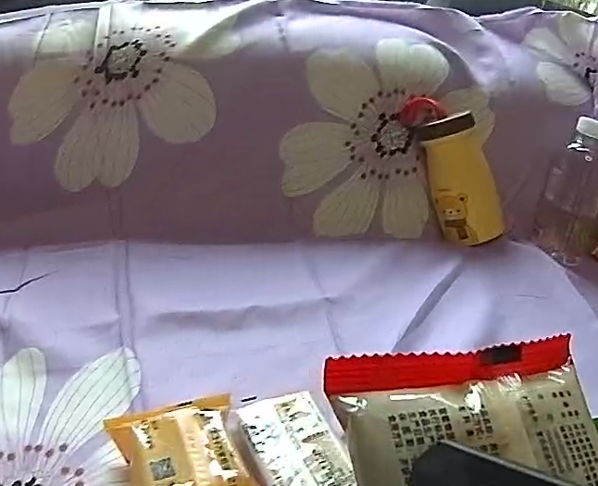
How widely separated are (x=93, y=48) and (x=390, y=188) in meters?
0.364

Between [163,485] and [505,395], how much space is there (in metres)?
0.222

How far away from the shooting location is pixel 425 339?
0.443 metres

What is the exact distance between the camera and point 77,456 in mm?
329

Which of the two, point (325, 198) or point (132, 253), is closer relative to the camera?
point (132, 253)

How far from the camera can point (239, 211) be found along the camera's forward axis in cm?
58.4

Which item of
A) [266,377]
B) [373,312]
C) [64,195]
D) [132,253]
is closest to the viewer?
[266,377]

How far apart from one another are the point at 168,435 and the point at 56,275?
23.9cm

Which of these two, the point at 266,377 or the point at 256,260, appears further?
the point at 256,260

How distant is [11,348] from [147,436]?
16.8 cm

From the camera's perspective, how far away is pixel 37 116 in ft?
1.783

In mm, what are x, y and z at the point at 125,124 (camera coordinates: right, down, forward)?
(-182, -126, 561)

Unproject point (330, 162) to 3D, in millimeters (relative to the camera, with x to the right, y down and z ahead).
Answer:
(31, -86, 606)

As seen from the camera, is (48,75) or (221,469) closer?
(221,469)

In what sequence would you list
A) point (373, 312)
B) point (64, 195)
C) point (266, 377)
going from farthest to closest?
point (64, 195) > point (373, 312) > point (266, 377)

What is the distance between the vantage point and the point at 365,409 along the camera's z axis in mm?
119

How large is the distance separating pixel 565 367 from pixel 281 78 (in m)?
0.502

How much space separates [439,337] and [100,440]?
0.897 feet

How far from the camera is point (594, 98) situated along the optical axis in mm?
606

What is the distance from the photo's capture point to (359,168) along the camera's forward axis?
61.3 centimetres

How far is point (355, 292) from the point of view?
0.491 metres

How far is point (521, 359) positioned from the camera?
0.133m

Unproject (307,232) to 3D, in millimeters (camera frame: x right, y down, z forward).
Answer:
(9, -10, 584)
